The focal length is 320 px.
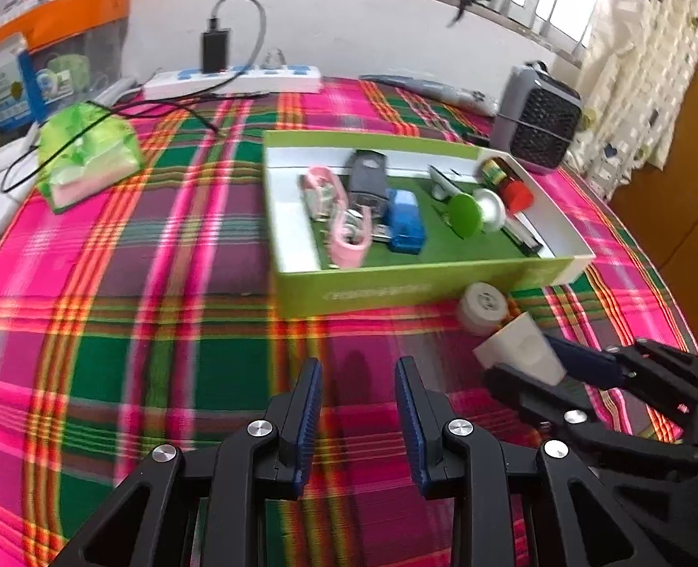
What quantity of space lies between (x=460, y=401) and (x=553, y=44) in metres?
0.899

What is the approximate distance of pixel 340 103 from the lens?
37.5 cm

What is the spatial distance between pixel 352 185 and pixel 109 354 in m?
0.181

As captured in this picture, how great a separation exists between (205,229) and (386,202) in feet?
0.397

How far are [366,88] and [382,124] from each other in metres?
0.178

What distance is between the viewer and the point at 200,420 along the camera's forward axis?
122mm

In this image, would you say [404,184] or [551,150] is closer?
[404,184]

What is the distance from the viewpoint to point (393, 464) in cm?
12.4

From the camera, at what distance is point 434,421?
0.079m

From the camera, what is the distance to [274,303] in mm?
167

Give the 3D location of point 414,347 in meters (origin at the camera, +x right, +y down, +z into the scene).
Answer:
(0.034, 0.034, 0.165)

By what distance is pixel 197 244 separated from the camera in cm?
18.4

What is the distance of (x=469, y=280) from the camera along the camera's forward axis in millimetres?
173

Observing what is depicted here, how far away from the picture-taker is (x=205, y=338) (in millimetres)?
147

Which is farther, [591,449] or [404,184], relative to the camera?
[404,184]

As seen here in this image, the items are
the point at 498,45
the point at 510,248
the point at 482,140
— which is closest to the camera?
the point at 510,248

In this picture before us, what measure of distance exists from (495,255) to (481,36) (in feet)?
2.088

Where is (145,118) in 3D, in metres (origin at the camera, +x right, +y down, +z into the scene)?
(-0.242, -0.195, 0.287)

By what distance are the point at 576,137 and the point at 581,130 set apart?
0.081 ft

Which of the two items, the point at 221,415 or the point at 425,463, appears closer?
the point at 425,463

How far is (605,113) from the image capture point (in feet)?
1.569

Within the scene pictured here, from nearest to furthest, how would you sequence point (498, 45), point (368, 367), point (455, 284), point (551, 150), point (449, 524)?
point (449, 524) < point (368, 367) < point (455, 284) < point (551, 150) < point (498, 45)

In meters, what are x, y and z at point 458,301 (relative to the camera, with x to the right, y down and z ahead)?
(0.065, 0.011, 0.183)
